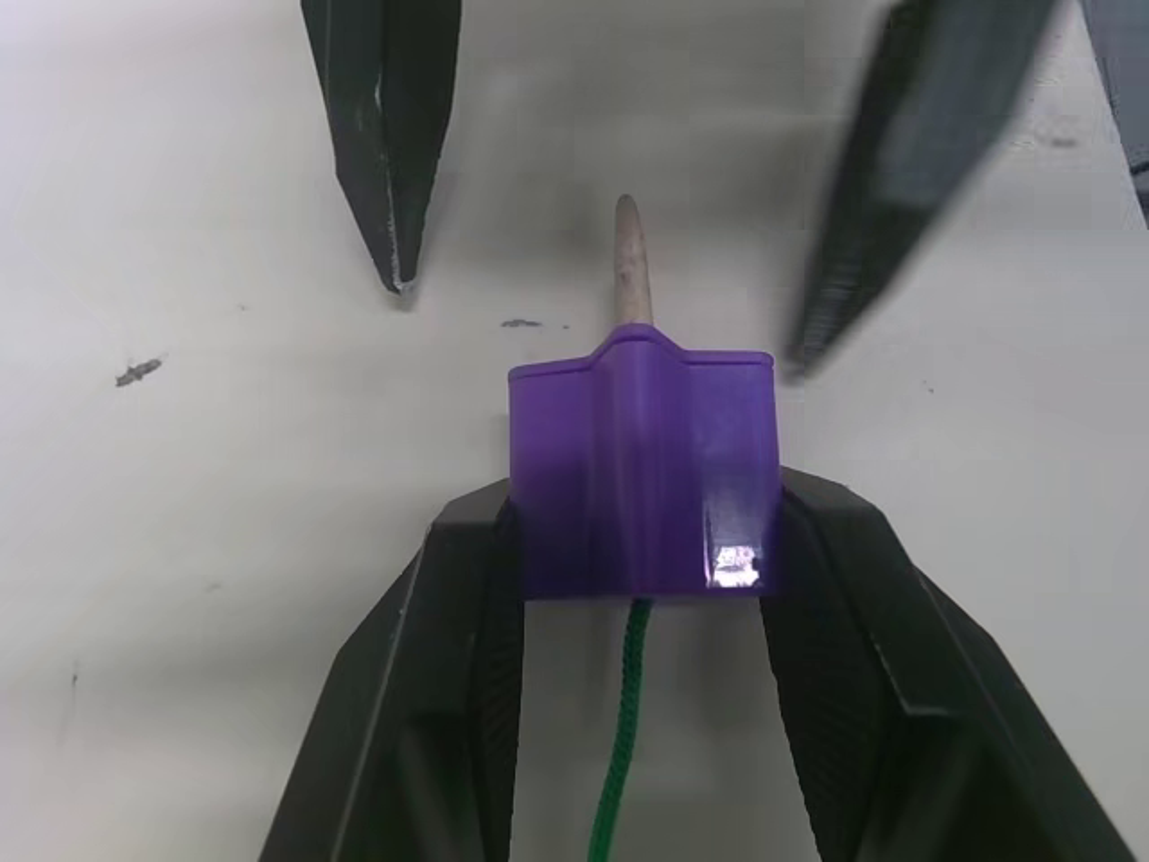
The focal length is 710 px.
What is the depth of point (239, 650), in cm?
9.5
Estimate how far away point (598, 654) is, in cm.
9.3
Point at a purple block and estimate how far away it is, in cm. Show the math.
Pixel: (643, 440)
Endpoints: (643, 325), (646, 595)
Apparent span = sqrt((646 - 643)^2 + (595 - 325)^2) = 270 px
Actual span ≈ 3.0 cm
Depth = focal length * actual span / apparent span = 710 * 3.0 / 270 = 7.9 cm
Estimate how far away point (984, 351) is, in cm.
10.4
